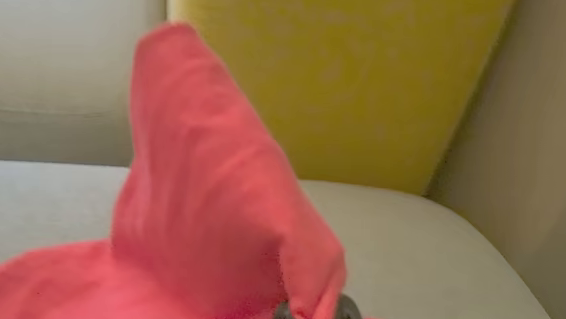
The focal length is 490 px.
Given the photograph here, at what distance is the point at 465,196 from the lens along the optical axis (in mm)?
546

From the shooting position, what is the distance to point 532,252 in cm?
44.7

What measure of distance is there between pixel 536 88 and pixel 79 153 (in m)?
0.453

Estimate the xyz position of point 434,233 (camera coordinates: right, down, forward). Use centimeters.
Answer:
(13.0, 6.3, 41.3)

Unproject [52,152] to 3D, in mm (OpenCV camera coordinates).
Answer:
(-234, -6, 521)

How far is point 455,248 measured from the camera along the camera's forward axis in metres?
0.398

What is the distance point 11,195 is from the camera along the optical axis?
1.125 ft

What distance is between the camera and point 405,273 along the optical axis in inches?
13.84

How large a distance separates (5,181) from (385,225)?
28.8cm

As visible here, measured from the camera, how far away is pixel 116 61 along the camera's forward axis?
607mm

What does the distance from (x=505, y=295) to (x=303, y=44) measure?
0.274 metres

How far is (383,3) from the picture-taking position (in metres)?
0.448

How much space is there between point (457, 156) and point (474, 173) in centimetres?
3.6

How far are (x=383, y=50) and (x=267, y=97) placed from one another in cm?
11.7

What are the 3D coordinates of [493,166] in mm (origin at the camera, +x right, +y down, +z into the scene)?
(218, 8, 507)

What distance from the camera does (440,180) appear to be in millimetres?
594

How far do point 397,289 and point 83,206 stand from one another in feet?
0.730

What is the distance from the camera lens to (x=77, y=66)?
1.868ft
